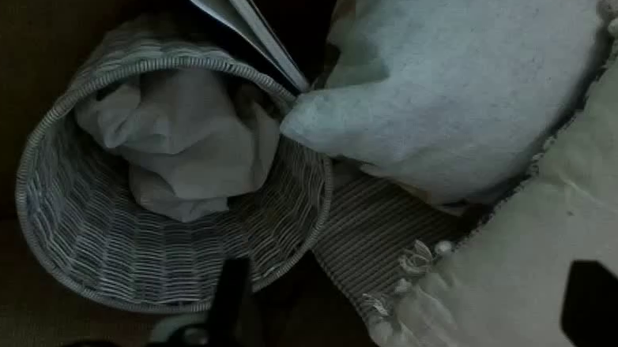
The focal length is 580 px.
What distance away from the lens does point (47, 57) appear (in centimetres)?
69.7

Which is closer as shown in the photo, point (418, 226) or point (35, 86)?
point (418, 226)

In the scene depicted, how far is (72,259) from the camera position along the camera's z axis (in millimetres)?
558

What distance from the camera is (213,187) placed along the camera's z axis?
640 millimetres

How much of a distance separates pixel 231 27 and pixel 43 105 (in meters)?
0.36

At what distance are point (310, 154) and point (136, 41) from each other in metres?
0.20

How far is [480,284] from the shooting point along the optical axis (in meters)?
0.48

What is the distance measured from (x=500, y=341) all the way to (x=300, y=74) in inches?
11.06

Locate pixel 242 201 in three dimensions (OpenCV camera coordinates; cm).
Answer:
(-8.0, 3.4, 68.7)

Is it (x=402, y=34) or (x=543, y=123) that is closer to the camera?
(x=402, y=34)

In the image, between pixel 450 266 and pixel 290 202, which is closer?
pixel 450 266

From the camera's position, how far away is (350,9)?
21.45 inches

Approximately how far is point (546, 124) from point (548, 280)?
0.13m

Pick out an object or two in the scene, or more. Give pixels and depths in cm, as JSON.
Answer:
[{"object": "crumpled pale cloth", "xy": [190, 133], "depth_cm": 61.1}]

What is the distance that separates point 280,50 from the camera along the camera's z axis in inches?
19.90

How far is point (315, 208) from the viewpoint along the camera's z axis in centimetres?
58.2

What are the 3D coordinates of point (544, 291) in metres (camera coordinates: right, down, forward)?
(0.189, 0.096, 0.466)

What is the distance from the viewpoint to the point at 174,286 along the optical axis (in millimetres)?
615
